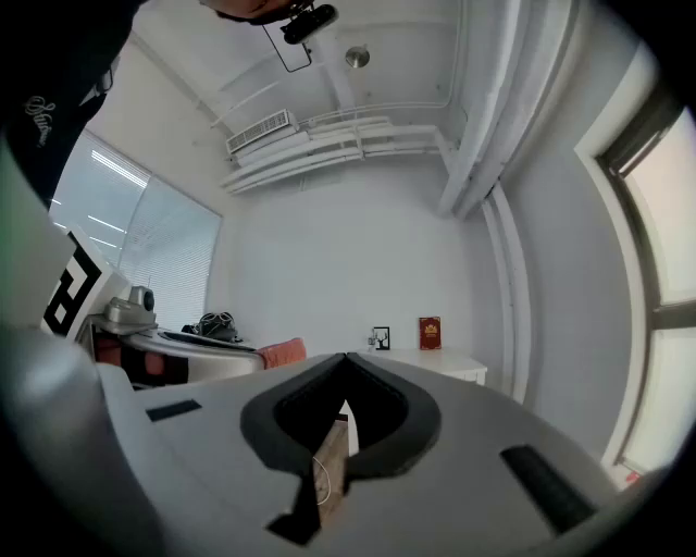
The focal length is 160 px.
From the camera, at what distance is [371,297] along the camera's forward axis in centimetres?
144.1

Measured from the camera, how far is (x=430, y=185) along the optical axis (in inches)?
59.68

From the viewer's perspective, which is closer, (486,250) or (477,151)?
(477,151)

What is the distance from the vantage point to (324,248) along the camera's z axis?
1.651 meters

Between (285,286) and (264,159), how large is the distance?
56.61 inches

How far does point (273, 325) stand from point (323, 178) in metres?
1.828

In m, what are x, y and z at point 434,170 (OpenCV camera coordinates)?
(0.953, -1.164, 1.536)

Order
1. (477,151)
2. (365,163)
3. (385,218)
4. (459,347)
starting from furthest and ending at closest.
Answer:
(365,163)
(385,218)
(459,347)
(477,151)

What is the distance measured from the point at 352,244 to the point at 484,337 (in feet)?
4.838

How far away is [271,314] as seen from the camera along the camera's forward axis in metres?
1.646

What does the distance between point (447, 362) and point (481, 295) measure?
75.6 cm

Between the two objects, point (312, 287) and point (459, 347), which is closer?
point (459, 347)

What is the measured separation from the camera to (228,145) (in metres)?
1.388

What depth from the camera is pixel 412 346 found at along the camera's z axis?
4.167ft

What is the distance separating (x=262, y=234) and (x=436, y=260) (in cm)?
200.0

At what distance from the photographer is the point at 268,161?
1.485m

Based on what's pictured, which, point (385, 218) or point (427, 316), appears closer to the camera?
point (427, 316)

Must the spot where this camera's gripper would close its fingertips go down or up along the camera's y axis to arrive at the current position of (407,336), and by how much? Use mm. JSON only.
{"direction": "down", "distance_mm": 480}

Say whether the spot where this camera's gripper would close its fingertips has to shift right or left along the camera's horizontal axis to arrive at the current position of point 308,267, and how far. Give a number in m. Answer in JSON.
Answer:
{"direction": "left", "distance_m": 0.415}

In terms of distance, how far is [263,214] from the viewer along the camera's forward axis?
1.991 metres

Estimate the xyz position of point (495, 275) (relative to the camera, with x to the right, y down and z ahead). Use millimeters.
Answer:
(1312, 15, 1187)

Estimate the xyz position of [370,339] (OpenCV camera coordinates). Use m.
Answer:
(0.169, 0.532, 1.263)

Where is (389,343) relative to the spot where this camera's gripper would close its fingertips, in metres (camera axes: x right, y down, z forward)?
(0.354, 0.541, 1.216)

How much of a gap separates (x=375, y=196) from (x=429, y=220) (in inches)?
23.90

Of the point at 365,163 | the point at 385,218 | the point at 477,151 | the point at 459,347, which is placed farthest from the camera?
the point at 365,163

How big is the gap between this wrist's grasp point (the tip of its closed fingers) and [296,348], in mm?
71

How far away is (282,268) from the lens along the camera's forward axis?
67.97 inches
